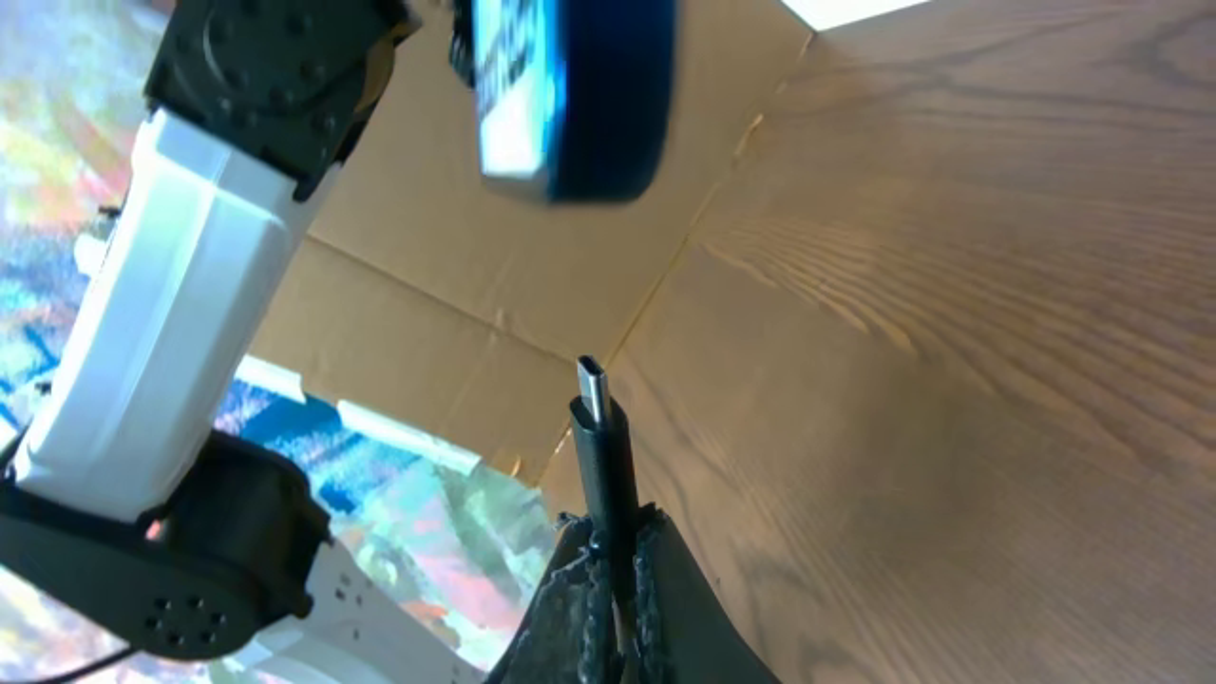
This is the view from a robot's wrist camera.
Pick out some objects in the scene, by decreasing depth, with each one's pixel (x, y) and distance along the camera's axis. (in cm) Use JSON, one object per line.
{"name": "colorful painted fabric", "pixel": [460, 555], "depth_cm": 104.7}
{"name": "brown cardboard sheet", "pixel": [413, 206], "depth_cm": 87.0}

